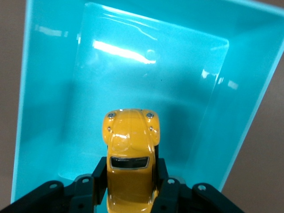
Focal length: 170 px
Could you estimate how far the car at (x=129, y=155) is from the camera?
Answer:
12.4 centimeters
Tell me the depth offset from the spot at pixel (x=244, y=108) to the spot at pixel (x=60, y=109).
Answer:
6.6 centimeters
Along the viewing direction, how far away is the spot at pixel (x=22, y=145)?
Answer:
20.1 centimeters
Find out if the spot at pixel (x=184, y=53) is farther than 20 centimeters from the camera
Answer:
yes
how far away is the spot at pixel (x=158, y=168) from the camera in this shot
Answer:
14.0 centimeters
